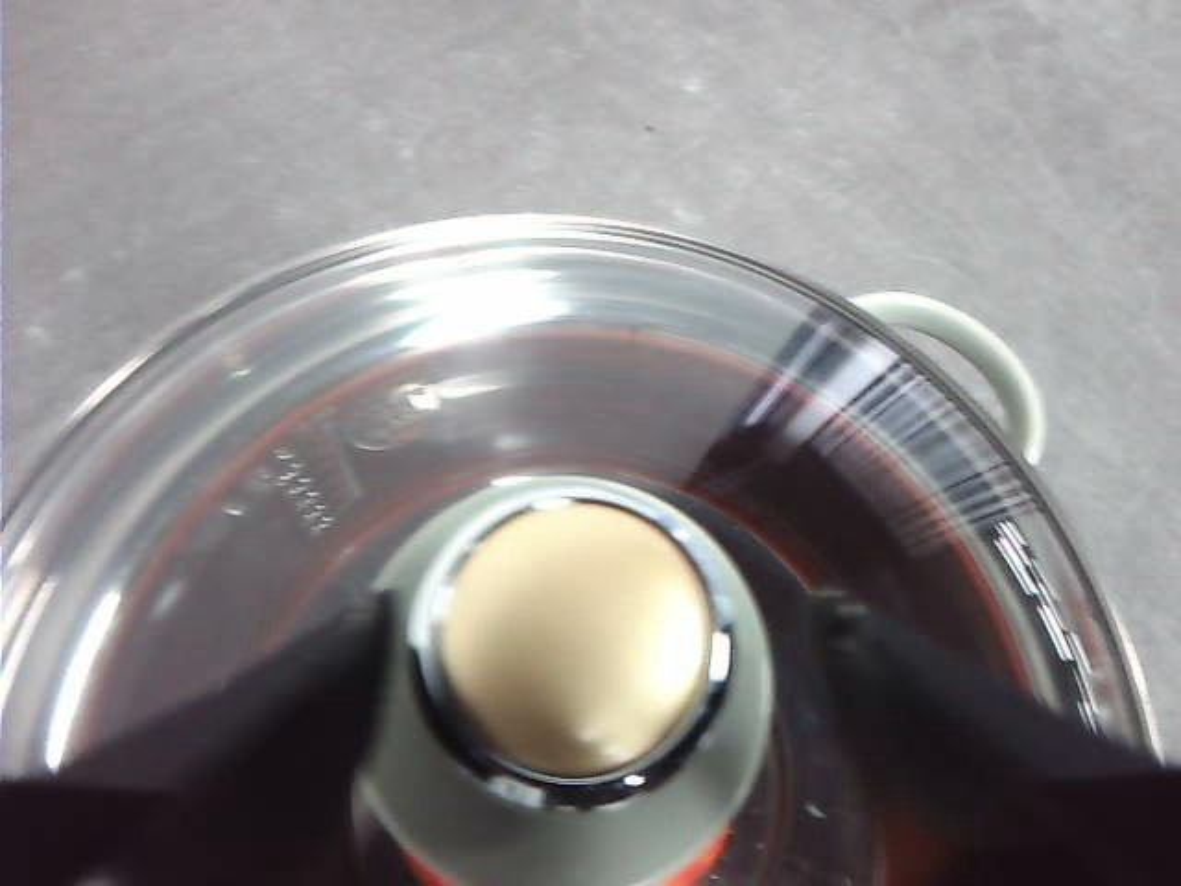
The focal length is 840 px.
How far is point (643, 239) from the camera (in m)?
0.22
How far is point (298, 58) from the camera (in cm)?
44.8
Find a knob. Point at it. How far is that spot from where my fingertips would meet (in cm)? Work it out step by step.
Where the fingertips would meet: pixel (603, 613), depth ~ 13.3 cm
Knob: pixel (578, 637), depth ~ 12.2 cm
Forward = object depth - fingertip depth = 12.2 - 13.3 = -1.1 cm
Right of the fingertips ~ -0.4 cm
Down from the fingertips ~ 0.1 cm
Straight-line distance = sqrt(forward**2 + right**2 + down**2) = sqrt((-1.1)**2 + (-0.4)**2 + 0.1**2) = 1.2 cm
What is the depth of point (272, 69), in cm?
44.3
